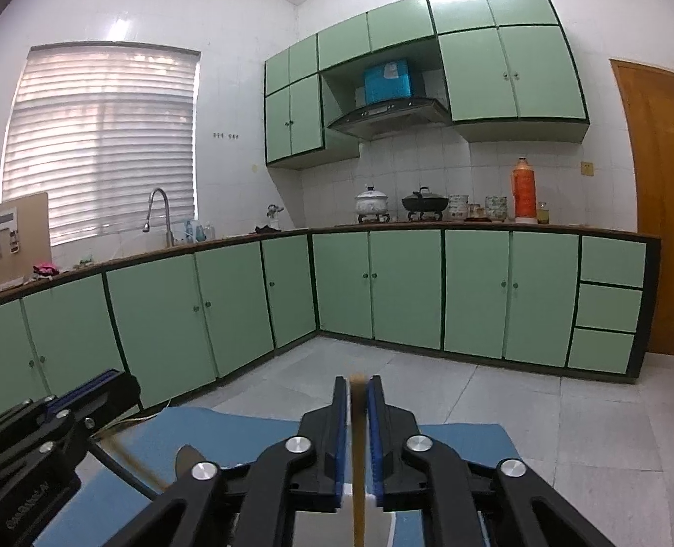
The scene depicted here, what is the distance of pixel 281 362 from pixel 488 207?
59.94 inches

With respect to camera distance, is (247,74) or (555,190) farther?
(247,74)

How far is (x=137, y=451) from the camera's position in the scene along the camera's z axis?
34.3 cm

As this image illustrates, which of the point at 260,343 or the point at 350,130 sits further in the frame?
the point at 350,130

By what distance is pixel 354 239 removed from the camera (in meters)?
1.909

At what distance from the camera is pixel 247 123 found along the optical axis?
226.5 cm

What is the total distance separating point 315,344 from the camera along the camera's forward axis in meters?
2.109

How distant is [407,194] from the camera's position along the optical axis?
7.242ft

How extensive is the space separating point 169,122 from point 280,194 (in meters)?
1.165

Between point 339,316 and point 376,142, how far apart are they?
55.14 inches

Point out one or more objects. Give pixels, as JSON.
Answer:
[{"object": "holder", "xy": [381, 515]}]

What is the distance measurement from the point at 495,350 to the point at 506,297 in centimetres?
30.3

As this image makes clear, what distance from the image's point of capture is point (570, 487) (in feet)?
1.914

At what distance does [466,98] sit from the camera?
140.3cm

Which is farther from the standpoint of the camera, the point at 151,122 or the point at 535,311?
the point at 151,122

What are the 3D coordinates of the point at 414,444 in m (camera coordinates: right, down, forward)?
(0.020, 0.044, 0.068)

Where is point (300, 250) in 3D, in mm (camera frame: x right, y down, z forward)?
(-246, -160, 2072)

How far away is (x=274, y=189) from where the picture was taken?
2539 mm
